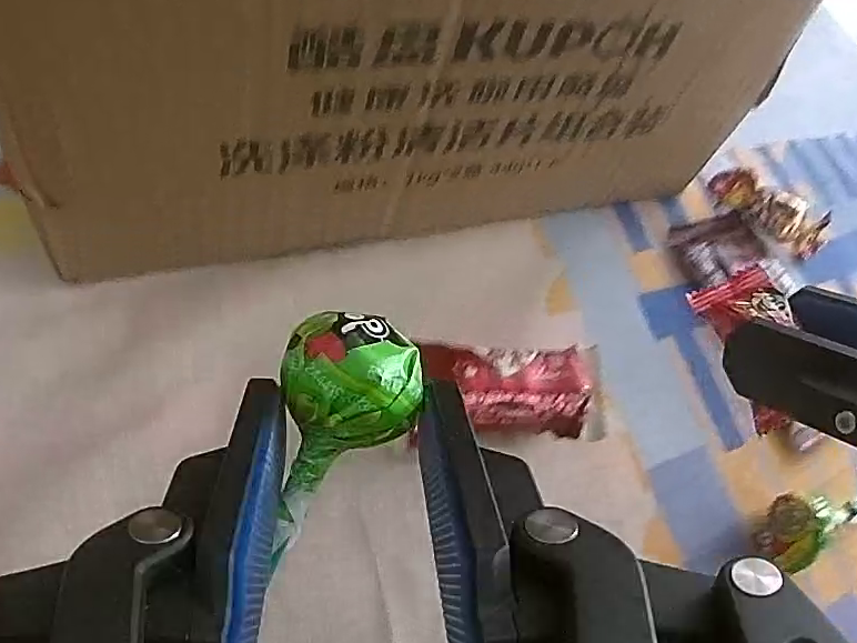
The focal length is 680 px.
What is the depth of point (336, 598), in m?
0.156
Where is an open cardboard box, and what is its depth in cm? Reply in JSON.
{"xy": [359, 3], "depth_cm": 13.1}
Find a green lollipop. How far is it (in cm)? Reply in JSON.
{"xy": [352, 380], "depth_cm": 10.9}
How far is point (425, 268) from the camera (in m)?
0.215
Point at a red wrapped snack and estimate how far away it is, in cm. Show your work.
Location: (521, 380)
Opposite edges: (505, 433), (507, 350)
Size in pixels = √((507 − 505)² + (433 − 350)²) = 83 px
Physical size ≈ 2.3 cm
Depth = focal length × physical size ÷ size in pixels = 680 × 2.3 ÷ 83 = 18.8 cm
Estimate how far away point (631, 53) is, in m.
0.163
